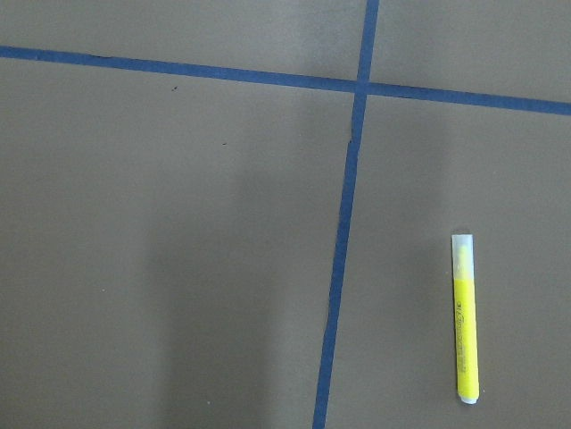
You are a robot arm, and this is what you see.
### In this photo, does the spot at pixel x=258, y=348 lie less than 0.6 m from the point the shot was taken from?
yes

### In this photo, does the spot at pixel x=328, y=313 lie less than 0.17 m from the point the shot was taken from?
no

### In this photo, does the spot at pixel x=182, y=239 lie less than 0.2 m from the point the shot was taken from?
no

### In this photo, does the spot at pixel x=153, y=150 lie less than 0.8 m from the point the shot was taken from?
yes

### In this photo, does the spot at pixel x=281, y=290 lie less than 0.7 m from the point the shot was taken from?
yes

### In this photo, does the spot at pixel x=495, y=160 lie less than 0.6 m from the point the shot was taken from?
yes

